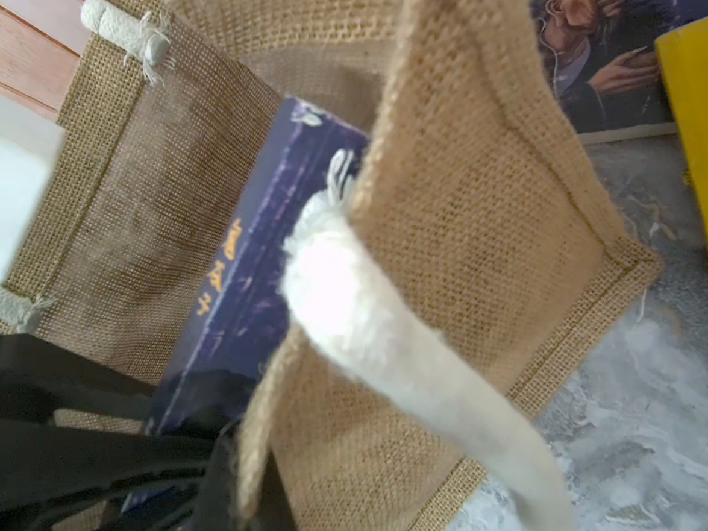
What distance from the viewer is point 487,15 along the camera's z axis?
0.241ft

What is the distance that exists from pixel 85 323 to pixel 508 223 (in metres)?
0.20

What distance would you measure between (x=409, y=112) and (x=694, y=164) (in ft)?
0.74

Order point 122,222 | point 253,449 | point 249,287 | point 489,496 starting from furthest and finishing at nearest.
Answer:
point 489,496 > point 122,222 > point 249,287 > point 253,449

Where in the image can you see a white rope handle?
(410, 360)

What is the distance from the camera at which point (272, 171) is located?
0.302ft

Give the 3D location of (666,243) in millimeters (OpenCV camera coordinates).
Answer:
(155, -13, 261)

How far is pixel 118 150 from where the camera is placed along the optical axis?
0.18m

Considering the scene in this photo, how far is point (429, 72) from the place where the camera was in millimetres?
73

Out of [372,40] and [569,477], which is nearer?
[372,40]

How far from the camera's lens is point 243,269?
10.2 cm

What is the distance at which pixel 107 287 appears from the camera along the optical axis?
0.20 m

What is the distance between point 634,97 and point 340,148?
23.9 centimetres

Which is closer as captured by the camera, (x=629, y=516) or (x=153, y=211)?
(x=153, y=211)

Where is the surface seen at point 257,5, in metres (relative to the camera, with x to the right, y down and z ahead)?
(-0.021, -0.055, 0.085)

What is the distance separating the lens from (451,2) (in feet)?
0.23

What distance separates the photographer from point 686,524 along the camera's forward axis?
9.48 inches

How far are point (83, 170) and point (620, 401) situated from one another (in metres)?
0.29
